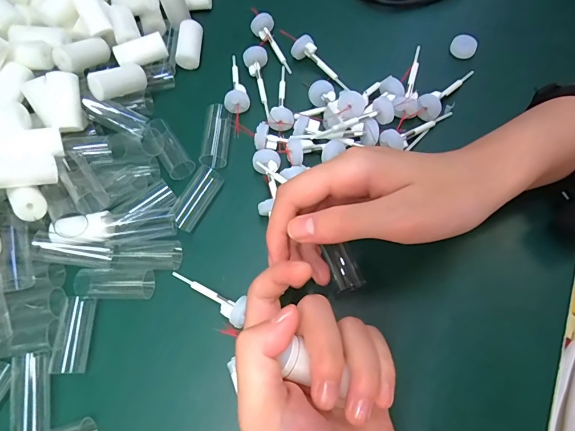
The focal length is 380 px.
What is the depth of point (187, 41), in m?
0.335
